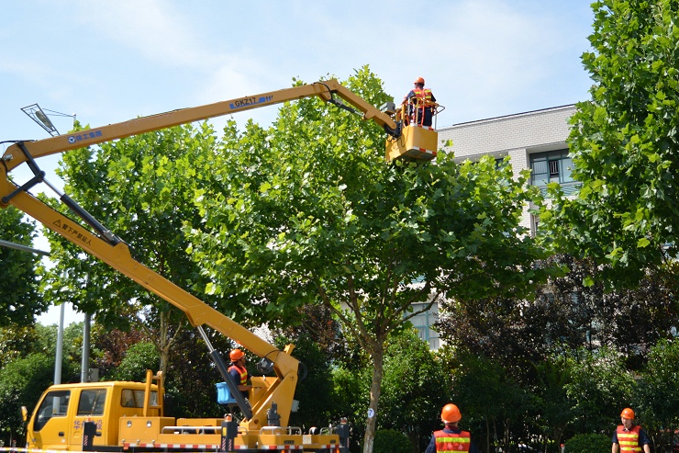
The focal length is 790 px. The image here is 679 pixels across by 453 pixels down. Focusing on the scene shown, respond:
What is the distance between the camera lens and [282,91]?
16.8 meters

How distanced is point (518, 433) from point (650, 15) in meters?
11.4

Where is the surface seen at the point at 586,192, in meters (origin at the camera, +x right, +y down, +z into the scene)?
(4.88, -0.67, 15.81)

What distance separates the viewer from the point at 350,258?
59.6 ft

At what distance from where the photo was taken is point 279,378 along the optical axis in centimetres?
1472

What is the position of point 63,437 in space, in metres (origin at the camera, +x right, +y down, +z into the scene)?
(-5.41, 4.14, 15.45)

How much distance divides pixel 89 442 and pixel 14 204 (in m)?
4.56

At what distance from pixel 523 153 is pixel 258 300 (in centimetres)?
1667

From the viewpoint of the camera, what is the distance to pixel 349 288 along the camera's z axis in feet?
62.5

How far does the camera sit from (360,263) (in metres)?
19.2

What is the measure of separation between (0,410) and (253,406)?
63.8 ft

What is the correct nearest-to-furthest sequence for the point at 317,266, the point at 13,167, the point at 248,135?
the point at 13,167, the point at 317,266, the point at 248,135

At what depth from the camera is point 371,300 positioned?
800 inches

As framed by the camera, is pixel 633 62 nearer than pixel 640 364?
Yes

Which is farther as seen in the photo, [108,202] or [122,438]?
[108,202]

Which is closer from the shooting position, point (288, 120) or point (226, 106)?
point (226, 106)

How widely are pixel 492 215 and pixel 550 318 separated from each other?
5318mm

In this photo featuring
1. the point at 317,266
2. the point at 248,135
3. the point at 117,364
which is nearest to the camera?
the point at 317,266

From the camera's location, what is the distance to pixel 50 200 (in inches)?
910

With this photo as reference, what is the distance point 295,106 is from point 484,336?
811 centimetres

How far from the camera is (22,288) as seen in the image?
27.3m

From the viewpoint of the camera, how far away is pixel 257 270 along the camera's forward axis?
17225mm

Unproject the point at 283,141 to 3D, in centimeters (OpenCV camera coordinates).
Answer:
(-139, -207, 1951)
